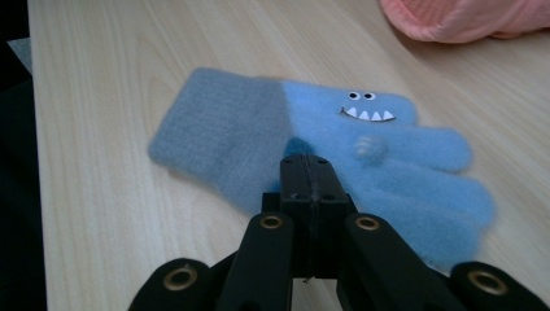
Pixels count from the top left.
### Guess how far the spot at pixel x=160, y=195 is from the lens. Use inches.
5.0 in

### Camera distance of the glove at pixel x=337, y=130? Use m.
0.120 m

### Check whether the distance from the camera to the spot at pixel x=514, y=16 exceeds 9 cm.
yep

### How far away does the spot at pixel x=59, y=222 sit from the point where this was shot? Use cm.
12.7 cm

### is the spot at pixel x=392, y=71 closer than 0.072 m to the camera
nope

